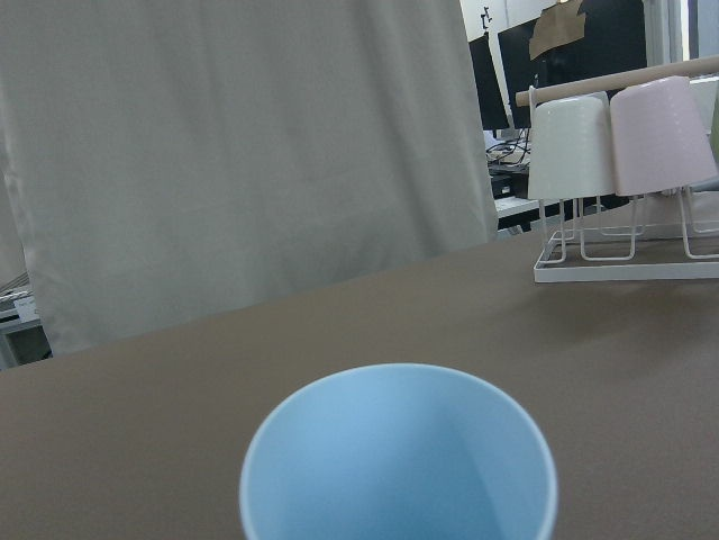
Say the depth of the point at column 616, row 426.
roughly 28 cm
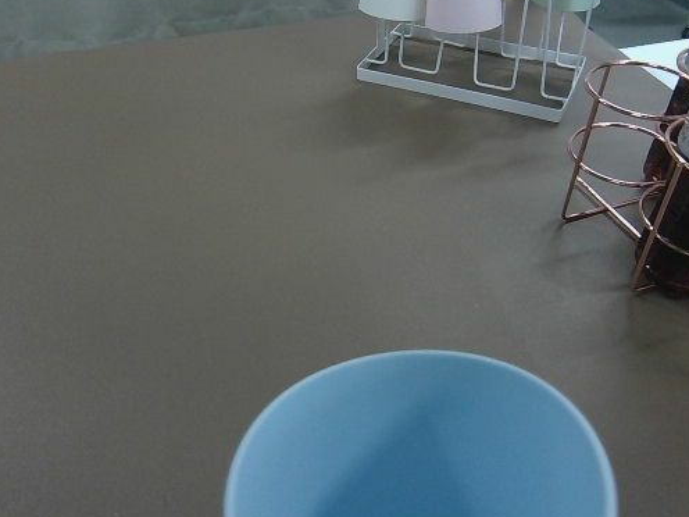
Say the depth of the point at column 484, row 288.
roughly 47 cm
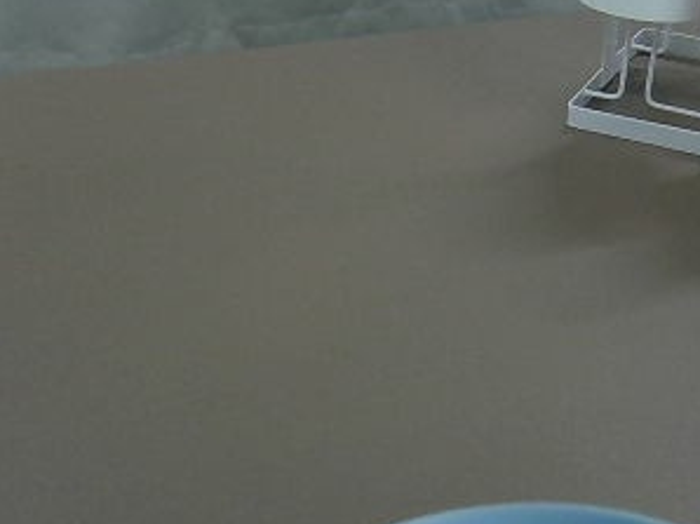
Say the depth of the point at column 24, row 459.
roughly 46 cm
